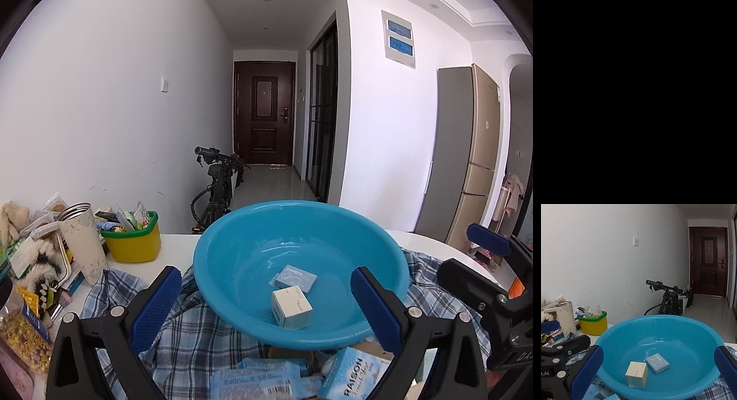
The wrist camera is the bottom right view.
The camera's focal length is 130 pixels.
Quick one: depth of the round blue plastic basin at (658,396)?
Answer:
0.170 m
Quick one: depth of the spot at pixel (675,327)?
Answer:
0.447 m
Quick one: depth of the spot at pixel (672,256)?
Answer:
2.365 m
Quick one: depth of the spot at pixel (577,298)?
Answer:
0.854 m
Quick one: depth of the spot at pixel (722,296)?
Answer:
3.490 m
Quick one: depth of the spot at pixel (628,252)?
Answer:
1.279 m
